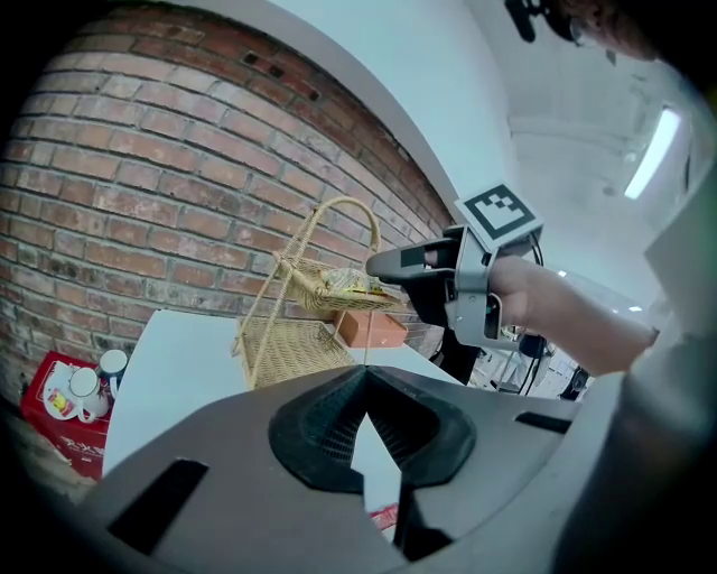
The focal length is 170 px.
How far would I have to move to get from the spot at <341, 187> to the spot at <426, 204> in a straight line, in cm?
approximately 46.6cm
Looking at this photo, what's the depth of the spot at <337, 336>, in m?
approximately 0.536m
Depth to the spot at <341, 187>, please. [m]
approximately 0.451m
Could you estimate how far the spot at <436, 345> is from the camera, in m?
approximately 1.662m
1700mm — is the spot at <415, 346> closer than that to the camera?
yep
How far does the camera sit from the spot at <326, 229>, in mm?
approximately 471mm
